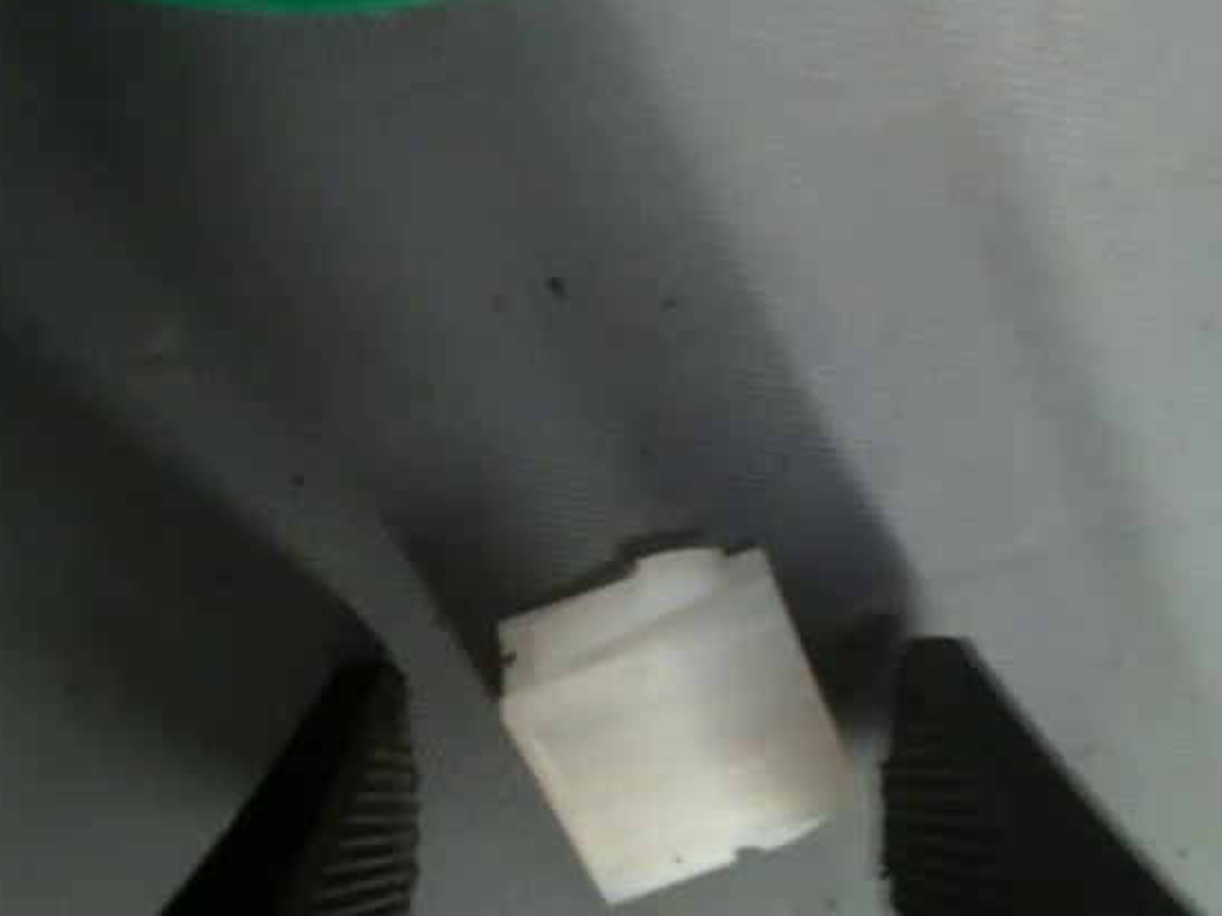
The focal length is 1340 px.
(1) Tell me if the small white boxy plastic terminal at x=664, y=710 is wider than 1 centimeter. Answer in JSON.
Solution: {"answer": true}
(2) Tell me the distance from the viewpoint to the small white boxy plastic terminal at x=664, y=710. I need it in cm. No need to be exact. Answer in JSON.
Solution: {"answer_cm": 12}
